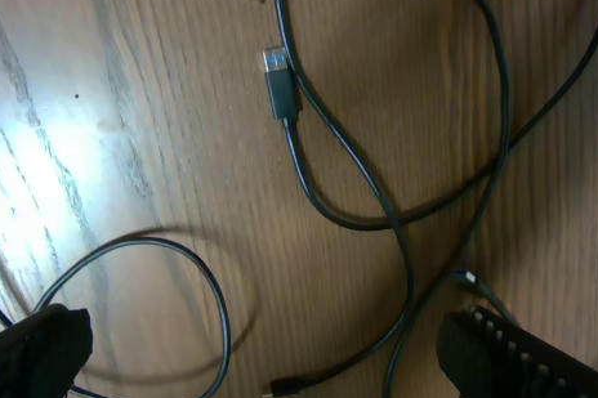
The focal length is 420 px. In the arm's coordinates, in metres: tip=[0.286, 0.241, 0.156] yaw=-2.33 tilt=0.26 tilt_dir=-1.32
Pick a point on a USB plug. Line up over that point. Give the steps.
USB plug: pixel (280, 79)
Going straight down, the gripper lands at: (226, 174)
Error right in the image ~ 0.030 m
Error up in the image ~ 0.056 m
Image right, in the arm's axes = (cos(yaw), sin(yaw)) = (cos(-2.33), sin(-2.33)) = (-0.688, -0.725)
Image up, in the arm's axes = (-sin(yaw), cos(yaw)) = (0.725, -0.688)
Move = error right * image right + error up * image up = 0.030 * (-0.688, -0.725) + 0.056 * (0.725, -0.688) = (0.020, -0.060) m
New position = tip + move = (0.286, 0.241) + (0.020, -0.060) = (0.306, 0.181) m
Length of the move = sqrt(0.020**2 + (-0.060)**2) = 0.063 m
Lined up already (within 0.02 m)? 0.063 >= 0.02, so no
